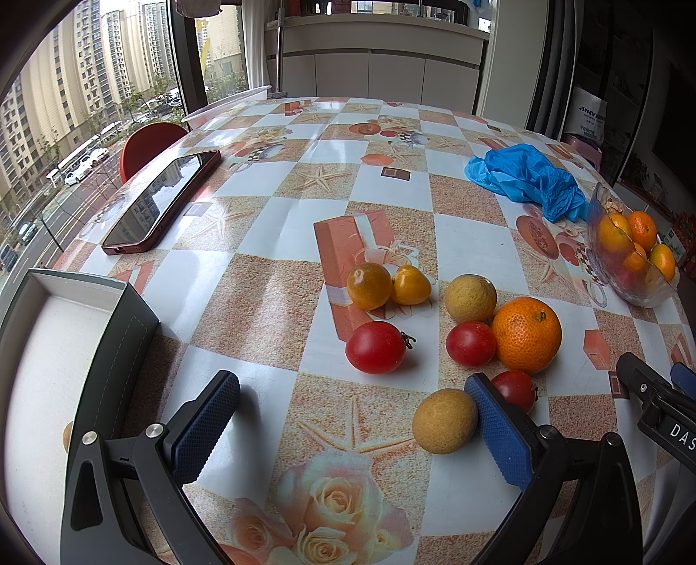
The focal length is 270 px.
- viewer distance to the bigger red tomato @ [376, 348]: 4 inches.
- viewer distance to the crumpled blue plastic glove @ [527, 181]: 8 inches.
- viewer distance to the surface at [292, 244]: 7 inches.
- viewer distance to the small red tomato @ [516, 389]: 4 inches.
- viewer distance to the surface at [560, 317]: 5 inches.
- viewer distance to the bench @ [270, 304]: 6 inches.
